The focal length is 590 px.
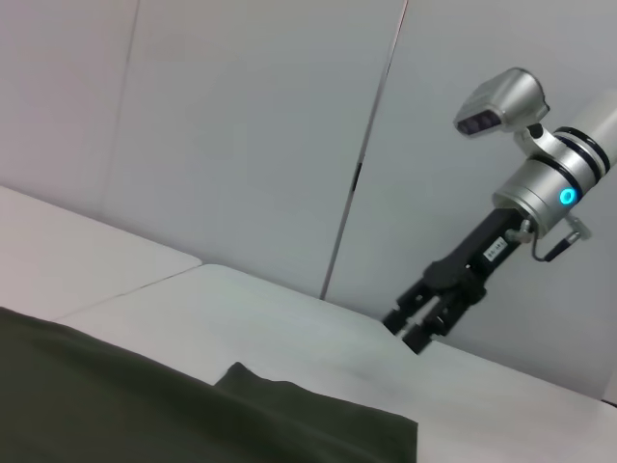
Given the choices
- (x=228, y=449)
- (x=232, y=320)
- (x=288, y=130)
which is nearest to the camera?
(x=228, y=449)

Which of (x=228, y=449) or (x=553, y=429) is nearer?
(x=228, y=449)

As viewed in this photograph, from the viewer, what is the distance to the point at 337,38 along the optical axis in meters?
0.771

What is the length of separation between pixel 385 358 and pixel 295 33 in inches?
17.28

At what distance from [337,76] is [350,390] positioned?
0.413 meters

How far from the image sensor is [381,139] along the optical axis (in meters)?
0.773

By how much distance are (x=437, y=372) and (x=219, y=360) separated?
0.264 metres

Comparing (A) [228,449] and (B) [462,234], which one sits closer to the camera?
(A) [228,449]

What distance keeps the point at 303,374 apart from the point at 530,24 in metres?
0.485

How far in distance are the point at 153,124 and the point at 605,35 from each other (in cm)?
60.5

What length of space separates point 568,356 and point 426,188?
276 millimetres

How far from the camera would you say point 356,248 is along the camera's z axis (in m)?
0.807

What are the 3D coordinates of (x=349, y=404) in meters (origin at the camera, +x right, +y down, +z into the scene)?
(0.044, 0.157, 0.543)

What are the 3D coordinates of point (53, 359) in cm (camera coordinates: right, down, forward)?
(-20.5, 10.3, 49.1)

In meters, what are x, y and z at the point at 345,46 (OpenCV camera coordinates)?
(0.057, -0.245, 0.770)

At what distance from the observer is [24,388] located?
44.3 centimetres

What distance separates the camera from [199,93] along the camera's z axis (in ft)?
2.774

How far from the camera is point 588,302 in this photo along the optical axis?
73.4 cm

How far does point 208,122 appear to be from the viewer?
847 millimetres

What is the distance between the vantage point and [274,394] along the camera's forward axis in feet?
1.733

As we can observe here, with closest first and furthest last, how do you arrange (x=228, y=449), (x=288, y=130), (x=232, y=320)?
(x=228, y=449)
(x=232, y=320)
(x=288, y=130)

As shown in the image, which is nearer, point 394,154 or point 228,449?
point 228,449

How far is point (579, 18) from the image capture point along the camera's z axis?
0.684 m
